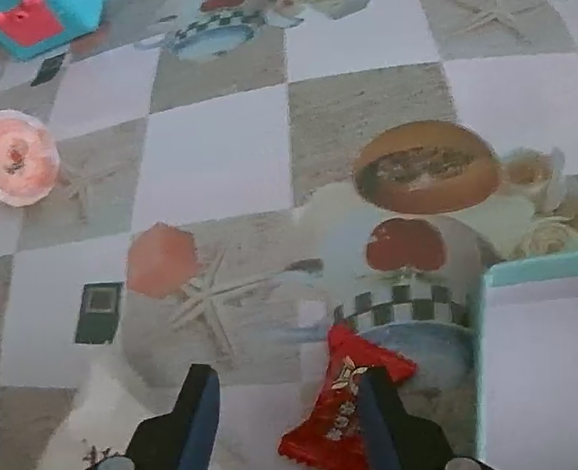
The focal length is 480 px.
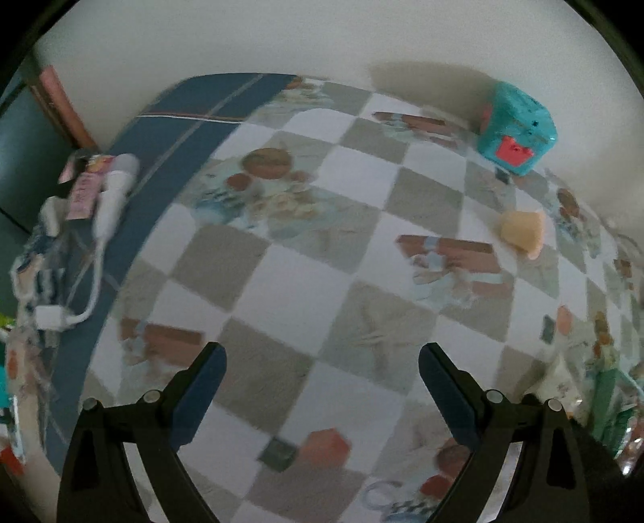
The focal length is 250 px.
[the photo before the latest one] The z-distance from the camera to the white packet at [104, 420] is 14 centimetres.
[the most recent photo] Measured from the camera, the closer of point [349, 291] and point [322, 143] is point [349, 291].
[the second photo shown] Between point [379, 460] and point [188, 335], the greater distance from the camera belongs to point [188, 335].
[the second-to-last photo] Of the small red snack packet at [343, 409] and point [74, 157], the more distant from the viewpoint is point [74, 157].
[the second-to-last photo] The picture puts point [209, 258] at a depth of 17 centimetres.
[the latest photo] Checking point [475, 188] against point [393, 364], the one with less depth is point [393, 364].
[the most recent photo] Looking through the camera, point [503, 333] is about 15 centimetres away.
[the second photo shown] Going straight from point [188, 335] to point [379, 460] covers 16 centimetres.
